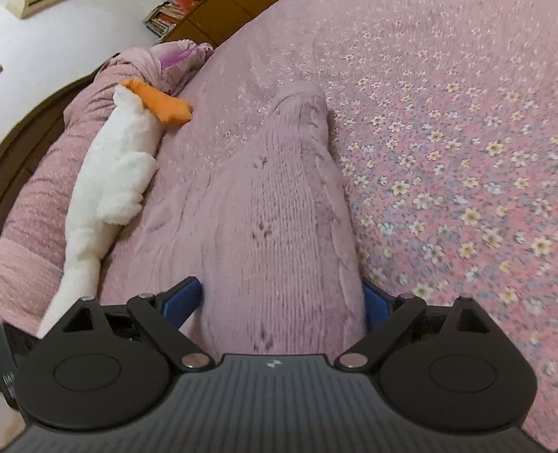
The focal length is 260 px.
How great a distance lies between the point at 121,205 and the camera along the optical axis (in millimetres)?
474

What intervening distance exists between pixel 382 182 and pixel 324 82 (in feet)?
0.570

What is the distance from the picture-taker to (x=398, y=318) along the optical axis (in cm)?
7.5

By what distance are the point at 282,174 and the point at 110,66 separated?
121.6 cm

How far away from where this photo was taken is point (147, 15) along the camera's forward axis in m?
1.784

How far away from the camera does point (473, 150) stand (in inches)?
5.35

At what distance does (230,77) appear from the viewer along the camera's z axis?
1.872 feet

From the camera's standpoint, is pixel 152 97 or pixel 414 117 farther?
pixel 152 97

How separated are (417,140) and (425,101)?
45 mm

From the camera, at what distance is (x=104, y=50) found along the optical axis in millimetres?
1384

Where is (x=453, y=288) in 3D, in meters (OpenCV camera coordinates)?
(0.092, 0.034, 0.117)

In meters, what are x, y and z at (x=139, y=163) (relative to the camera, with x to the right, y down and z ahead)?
(-0.310, -0.139, 0.525)

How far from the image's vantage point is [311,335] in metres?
0.101

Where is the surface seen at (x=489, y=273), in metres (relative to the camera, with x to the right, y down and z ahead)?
(0.109, 0.025, 0.105)

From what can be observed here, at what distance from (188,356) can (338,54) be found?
36.5cm

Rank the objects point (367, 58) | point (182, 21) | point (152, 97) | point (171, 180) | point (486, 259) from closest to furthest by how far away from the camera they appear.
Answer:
point (486, 259) < point (367, 58) < point (171, 180) < point (152, 97) < point (182, 21)

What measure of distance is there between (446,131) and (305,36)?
392mm

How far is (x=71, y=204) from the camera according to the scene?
506 mm

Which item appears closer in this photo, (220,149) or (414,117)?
(414,117)

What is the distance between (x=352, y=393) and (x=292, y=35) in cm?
59.4

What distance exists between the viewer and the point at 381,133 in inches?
7.57

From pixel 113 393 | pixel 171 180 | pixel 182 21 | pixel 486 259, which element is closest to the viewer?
pixel 113 393

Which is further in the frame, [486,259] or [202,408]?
[486,259]
